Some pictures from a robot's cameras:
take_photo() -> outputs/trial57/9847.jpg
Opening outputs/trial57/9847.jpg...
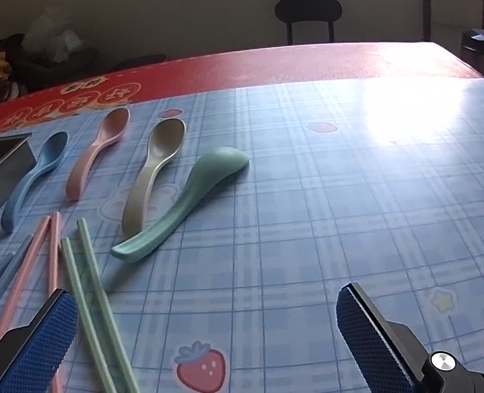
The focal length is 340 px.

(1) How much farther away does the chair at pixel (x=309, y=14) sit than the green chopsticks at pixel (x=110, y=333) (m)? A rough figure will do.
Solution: 0.94 m.
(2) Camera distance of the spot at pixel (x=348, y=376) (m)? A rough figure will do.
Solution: 0.14 m.
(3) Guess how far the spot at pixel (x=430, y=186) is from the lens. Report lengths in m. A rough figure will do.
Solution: 0.24 m.
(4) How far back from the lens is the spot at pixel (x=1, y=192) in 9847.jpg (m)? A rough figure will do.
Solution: 0.28 m.
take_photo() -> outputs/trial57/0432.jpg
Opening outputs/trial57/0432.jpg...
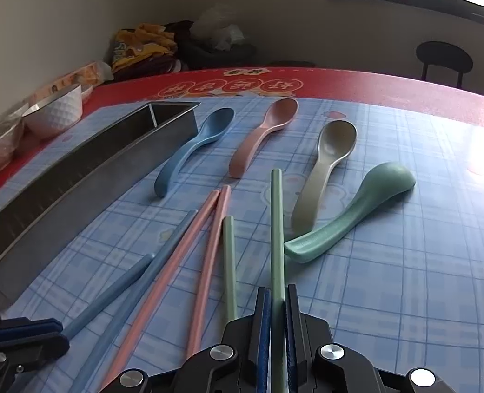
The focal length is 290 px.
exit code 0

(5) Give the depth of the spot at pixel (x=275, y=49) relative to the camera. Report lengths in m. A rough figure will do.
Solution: 1.21 m.
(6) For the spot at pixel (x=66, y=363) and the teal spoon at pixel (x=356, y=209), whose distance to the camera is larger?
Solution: The teal spoon at pixel (x=356, y=209).
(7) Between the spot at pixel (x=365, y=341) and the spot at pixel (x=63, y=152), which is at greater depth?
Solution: The spot at pixel (x=63, y=152).
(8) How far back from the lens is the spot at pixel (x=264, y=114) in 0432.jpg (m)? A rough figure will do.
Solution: 0.37 m.
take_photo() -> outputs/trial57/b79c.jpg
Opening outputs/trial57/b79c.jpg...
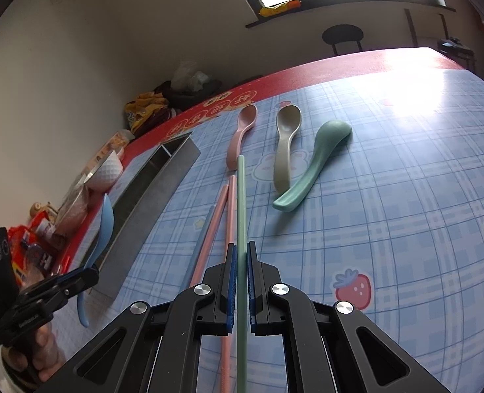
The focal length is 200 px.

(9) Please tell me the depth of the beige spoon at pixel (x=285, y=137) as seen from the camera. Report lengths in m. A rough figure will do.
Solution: 0.22 m.
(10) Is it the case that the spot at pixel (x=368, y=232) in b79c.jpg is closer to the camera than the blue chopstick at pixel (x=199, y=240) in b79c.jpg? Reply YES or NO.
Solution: YES.
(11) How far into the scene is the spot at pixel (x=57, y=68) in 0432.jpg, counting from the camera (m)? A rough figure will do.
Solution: 0.79 m.
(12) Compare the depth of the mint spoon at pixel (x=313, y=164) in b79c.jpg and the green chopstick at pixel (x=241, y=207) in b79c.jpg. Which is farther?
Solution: The mint spoon.
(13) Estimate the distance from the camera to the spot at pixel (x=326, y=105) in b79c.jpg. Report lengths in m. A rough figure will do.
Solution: 0.27 m.
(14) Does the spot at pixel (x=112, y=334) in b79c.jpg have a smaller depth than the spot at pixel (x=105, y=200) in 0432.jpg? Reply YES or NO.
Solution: YES.
